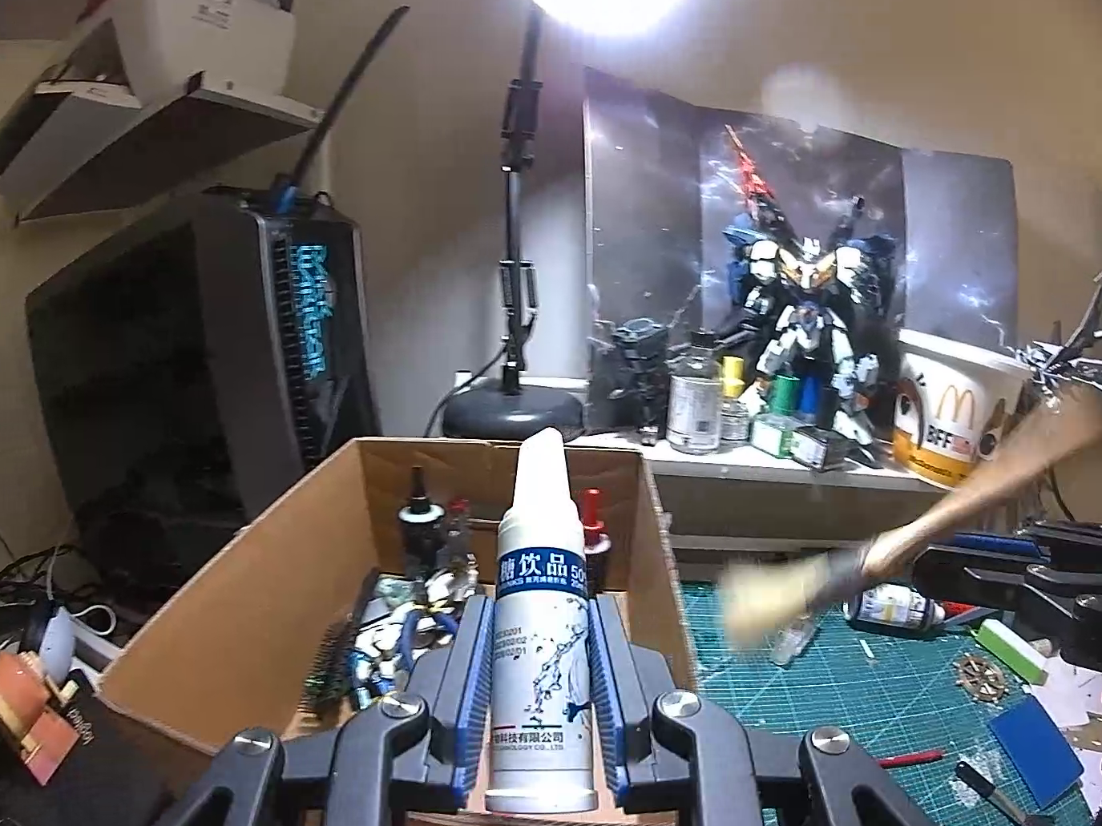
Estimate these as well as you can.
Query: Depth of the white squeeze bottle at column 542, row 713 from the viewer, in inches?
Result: 3.8 inches.
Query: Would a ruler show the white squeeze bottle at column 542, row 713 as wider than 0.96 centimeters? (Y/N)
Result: Y.
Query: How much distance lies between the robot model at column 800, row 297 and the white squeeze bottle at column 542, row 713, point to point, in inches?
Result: 18.5 inches.
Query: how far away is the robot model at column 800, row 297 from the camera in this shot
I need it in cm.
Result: 41.7 centimeters.
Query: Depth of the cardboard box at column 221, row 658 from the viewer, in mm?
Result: 245 millimeters.
